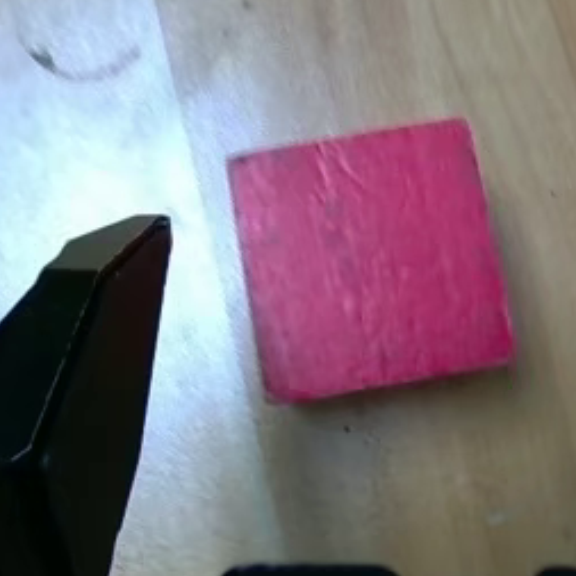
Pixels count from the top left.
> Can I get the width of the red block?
3.9 cm.
